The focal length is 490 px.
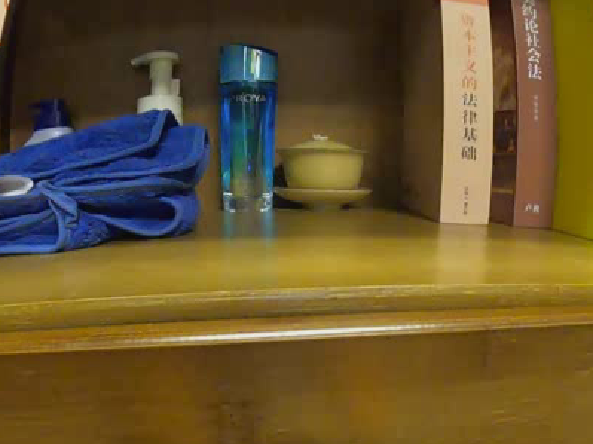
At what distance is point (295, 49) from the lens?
47.6cm

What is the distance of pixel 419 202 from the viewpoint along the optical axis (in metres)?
0.401

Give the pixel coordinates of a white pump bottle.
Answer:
(158, 83)

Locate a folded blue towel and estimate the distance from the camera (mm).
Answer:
(58, 196), 218 mm

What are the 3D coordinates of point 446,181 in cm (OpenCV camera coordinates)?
(10.4, -3.7, 33.6)

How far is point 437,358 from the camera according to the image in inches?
5.18

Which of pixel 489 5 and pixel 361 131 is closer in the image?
pixel 489 5

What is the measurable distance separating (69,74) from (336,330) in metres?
0.455

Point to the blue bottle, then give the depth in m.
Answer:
(248,126), 0.428 m

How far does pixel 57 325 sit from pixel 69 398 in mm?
25

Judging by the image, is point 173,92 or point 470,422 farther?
point 173,92

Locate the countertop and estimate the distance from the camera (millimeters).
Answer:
[272, 273], 157 millimeters

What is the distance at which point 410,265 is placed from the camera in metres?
0.176

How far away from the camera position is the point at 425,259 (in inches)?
7.50

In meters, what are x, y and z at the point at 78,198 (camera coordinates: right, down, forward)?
(-0.107, -0.019, 0.226)

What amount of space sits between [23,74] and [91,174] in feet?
1.020

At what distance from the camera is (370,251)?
20.2 cm

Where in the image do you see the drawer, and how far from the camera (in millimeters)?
[241,435], 124 millimeters

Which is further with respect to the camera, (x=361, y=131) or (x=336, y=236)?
(x=361, y=131)

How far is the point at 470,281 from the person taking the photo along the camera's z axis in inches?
5.93

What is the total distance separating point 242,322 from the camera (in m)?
0.132

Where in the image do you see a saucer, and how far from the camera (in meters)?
[324,199], 0.413 meters
